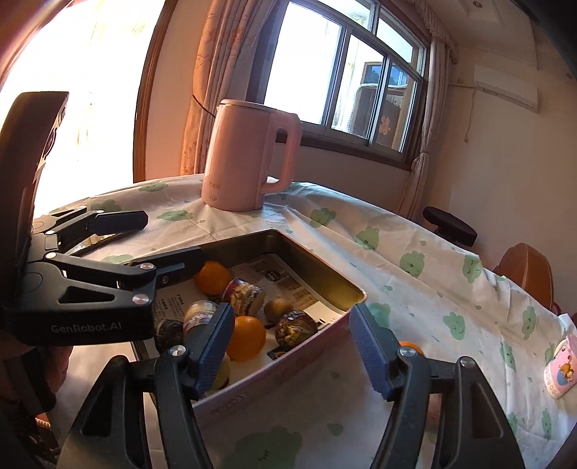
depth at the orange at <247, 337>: 0.16 m
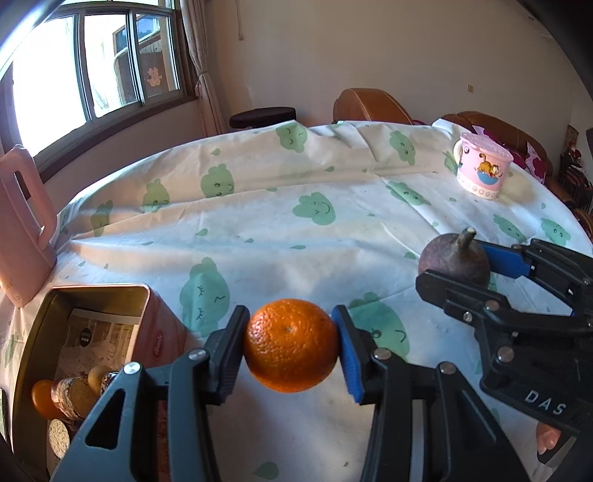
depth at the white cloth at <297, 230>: 0.22 m
